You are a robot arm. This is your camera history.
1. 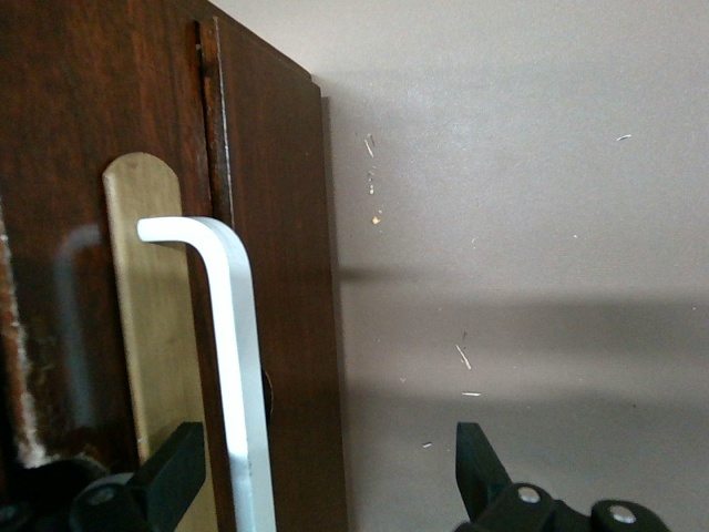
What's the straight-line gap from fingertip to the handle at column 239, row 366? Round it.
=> The fingertips are 6 cm from the handle at column 239, row 366.
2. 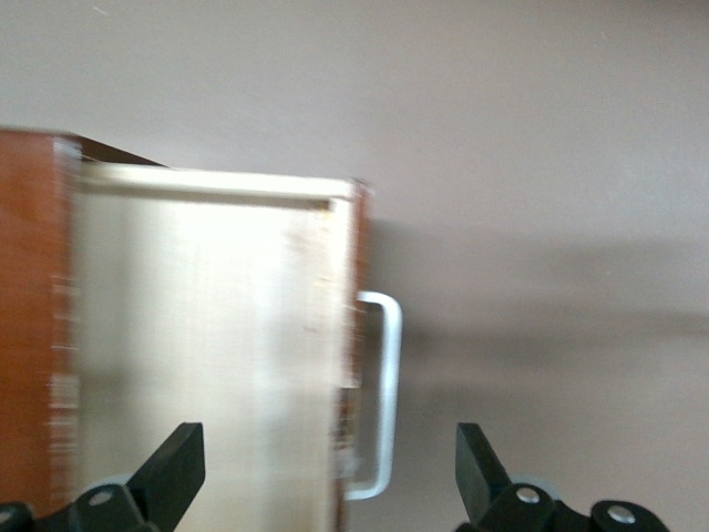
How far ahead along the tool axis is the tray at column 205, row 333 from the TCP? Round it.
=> About 18 cm, forward only.
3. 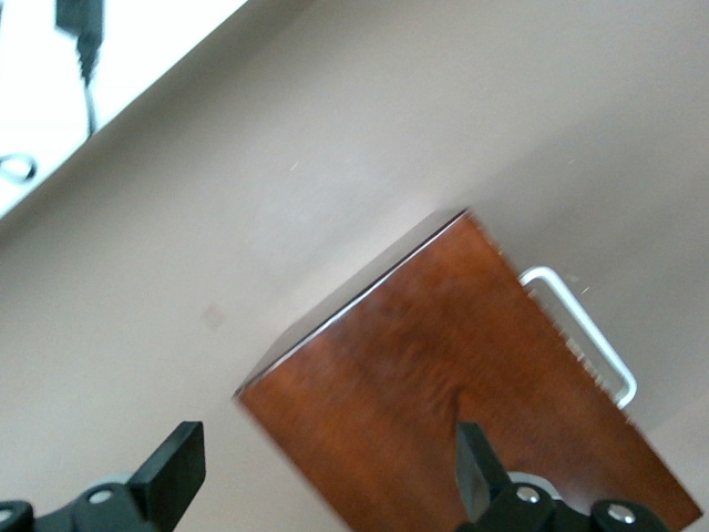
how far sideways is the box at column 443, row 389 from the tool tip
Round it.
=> Roughly 8 cm right.
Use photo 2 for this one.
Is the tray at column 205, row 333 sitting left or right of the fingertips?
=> Hmm, left.
